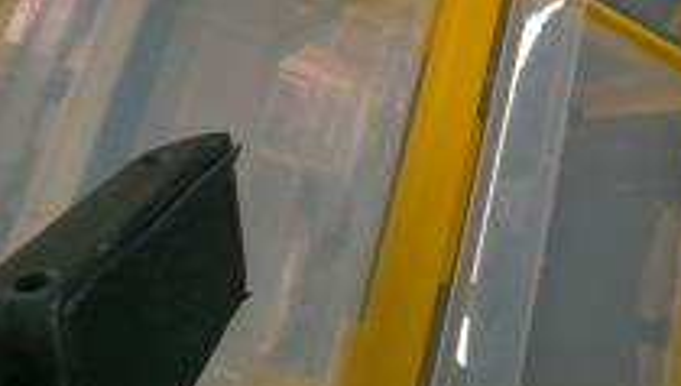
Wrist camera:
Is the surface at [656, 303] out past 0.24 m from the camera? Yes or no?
no
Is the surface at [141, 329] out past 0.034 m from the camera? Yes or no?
yes
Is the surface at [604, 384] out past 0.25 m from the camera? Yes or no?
no
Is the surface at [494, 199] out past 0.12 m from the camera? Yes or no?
yes
